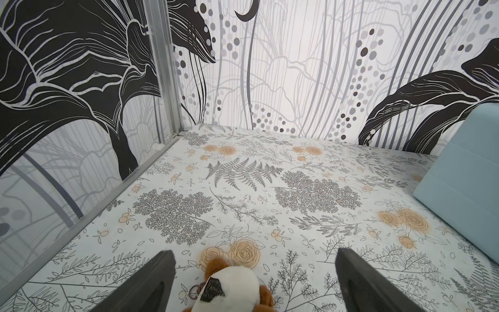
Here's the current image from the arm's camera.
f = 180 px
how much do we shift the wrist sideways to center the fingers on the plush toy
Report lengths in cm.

1.8 centimeters to the left

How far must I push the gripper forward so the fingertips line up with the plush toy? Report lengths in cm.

2.9 centimeters

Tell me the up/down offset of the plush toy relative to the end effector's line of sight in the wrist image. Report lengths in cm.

8.8 centimeters down

